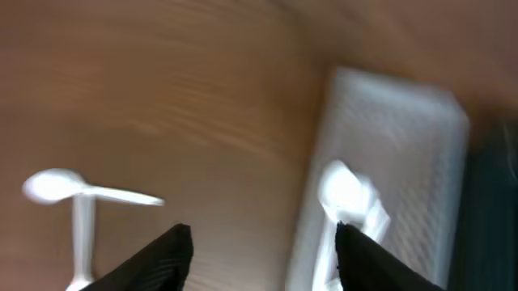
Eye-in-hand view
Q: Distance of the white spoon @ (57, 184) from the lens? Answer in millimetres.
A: 335 mm
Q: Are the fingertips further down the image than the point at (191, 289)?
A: no
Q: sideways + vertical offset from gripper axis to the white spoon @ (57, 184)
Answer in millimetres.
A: left 262 mm and down 120 mm
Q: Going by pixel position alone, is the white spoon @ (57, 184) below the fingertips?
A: no
